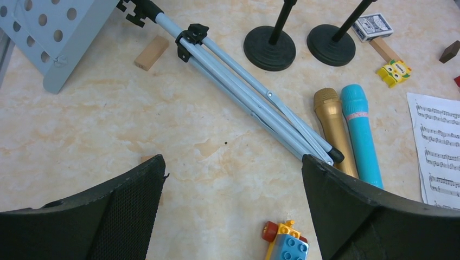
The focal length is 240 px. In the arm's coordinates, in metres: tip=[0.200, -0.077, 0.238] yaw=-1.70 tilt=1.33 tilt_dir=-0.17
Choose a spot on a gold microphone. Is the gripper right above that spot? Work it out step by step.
Gold microphone: at (326, 100)
Where the gripper would land: (209, 208)
Offset right in the image: about 0.197 m
Offset up in the image: about 0.184 m
Image right, in the arm's axes = (cos(yaw), sin(yaw)) = (cos(-1.70), sin(-1.70)) = (-0.129, -0.992)
Image up, in the arm's axes = (-sin(yaw), cos(yaw)) = (0.992, -0.129)
Move = offset right * image right + offset up * image up = 0.197 * (-0.129, -0.992) + 0.184 * (0.992, -0.129) = (0.157, -0.219) m
New position = tip + move = (0.200, -0.077) + (0.157, -0.219) = (0.357, -0.296) m
Distance to move = sqrt(0.157^2 + (-0.219)^2) = 0.269 m
Lined up (within 0.02 m)? 0.269 >= 0.02, so no
